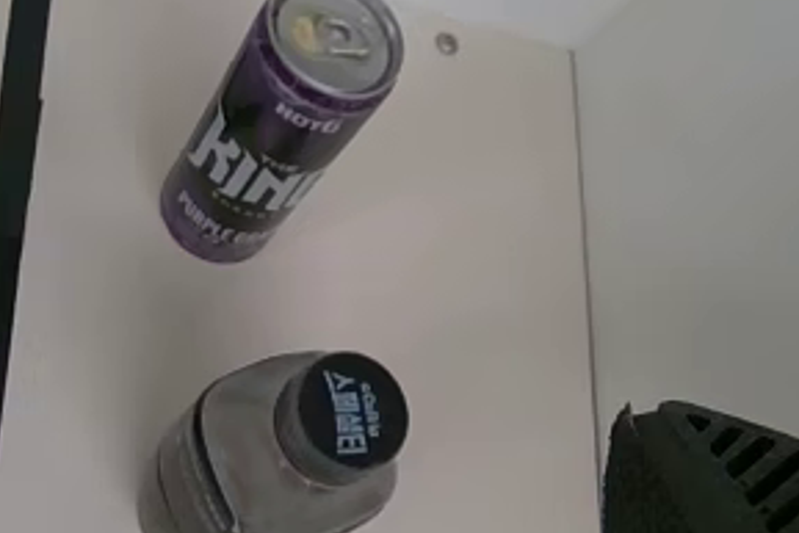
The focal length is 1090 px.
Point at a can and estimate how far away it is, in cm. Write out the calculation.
Position in the image: (322, 53)
Edge pixels: (222, 82), (334, 157)
Apparent size = sqrt((334 - 222)**2 + (157 - 82)**2) = 135 px
Real size ~ 5.2 cm
Depth = focal length * real size / apparent size = 1090 * 5.2 / 135 = 42.0 cm
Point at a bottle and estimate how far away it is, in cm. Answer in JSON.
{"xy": [277, 465], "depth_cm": 34.9}
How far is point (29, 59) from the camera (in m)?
0.518
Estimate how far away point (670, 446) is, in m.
0.096
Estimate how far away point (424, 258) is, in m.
0.569
